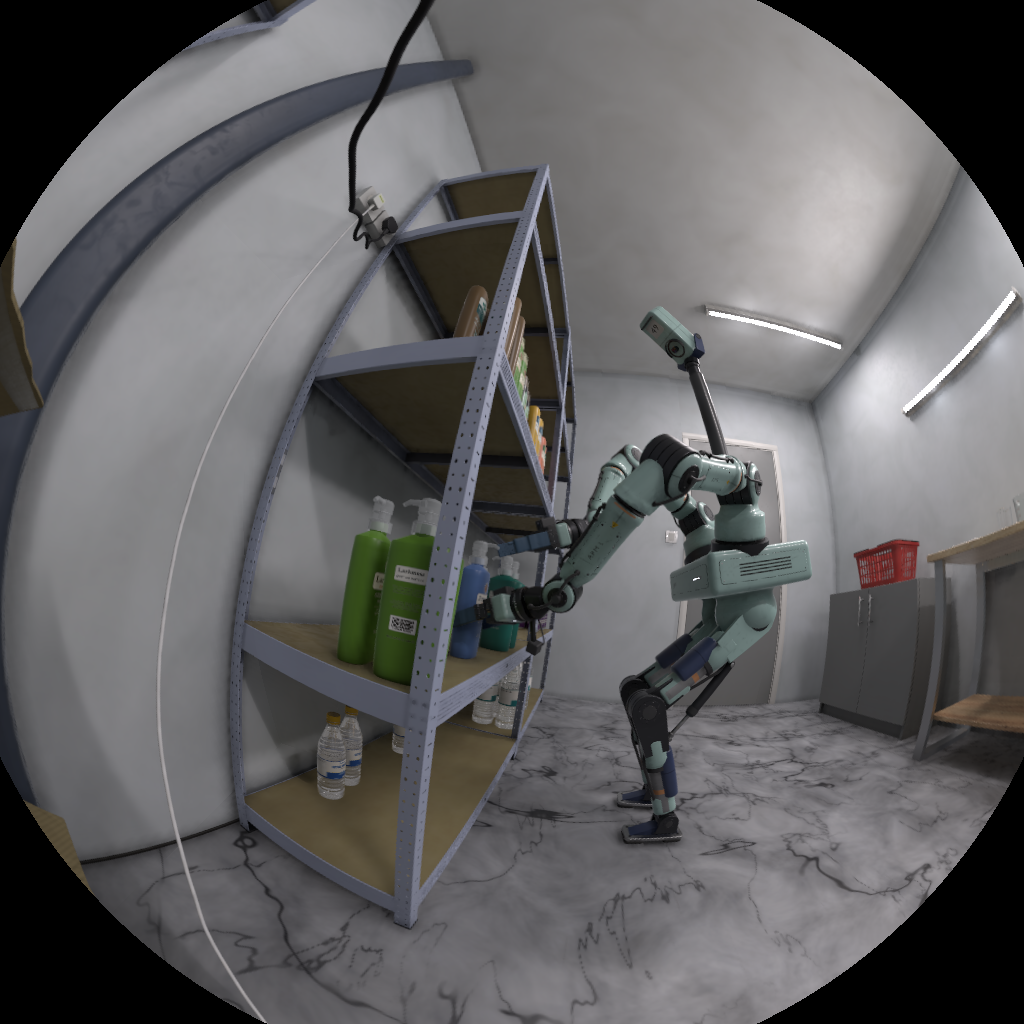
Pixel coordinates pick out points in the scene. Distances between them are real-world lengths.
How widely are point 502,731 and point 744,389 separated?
3153 millimetres

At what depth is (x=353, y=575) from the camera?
17.85 inches

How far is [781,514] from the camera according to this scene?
6.833 feet

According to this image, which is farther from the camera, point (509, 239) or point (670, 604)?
point (670, 604)

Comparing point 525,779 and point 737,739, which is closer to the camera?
point 525,779

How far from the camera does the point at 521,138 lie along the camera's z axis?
3.092 ft

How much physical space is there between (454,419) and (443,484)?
0.51 metres

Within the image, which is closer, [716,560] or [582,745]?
[716,560]

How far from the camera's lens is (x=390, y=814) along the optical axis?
0.50 metres

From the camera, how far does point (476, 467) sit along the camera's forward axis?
44.9cm

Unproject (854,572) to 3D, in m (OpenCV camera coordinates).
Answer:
(2.550, 0.450, 1.603)

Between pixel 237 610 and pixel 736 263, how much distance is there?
104.18 inches

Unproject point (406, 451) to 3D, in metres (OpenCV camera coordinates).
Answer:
(-0.317, -0.182, 0.986)

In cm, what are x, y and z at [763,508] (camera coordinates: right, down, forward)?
(193.8, -2.7, 214.3)

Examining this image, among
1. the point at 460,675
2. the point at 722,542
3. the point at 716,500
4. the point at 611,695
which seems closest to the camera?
the point at 460,675

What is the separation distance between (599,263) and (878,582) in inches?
100.37

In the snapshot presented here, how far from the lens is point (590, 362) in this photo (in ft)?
8.67

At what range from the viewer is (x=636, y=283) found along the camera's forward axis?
1.76 metres

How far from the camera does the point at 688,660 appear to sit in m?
0.67

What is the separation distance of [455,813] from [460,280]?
1.44 metres

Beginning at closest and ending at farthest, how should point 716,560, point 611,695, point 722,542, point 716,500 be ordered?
point 716,560 < point 722,542 < point 611,695 < point 716,500

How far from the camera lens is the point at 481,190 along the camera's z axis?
87.3 centimetres

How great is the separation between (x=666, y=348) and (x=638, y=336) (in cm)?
145.0
